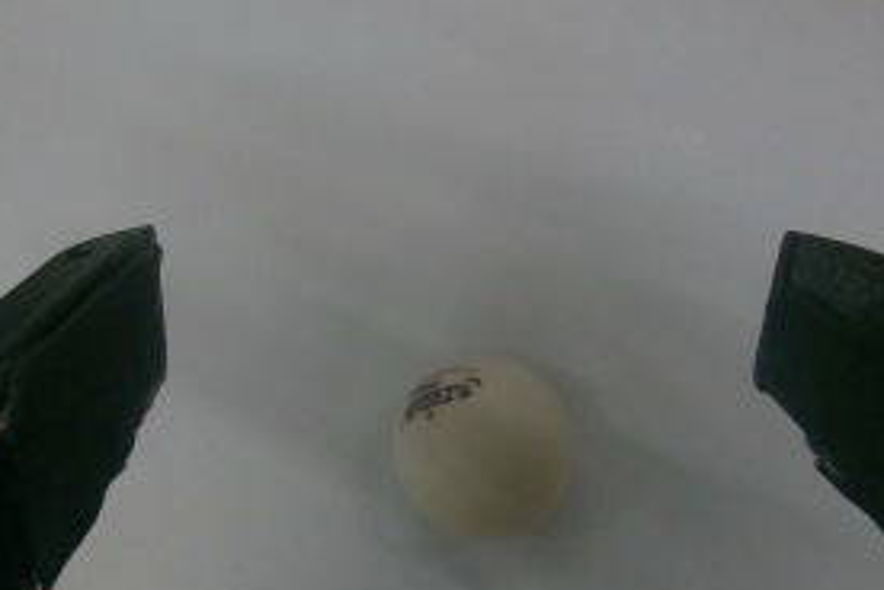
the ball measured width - 0.038 m
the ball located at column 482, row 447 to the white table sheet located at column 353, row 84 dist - 0.134 m
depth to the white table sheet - 0.236 m
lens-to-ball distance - 0.145 m
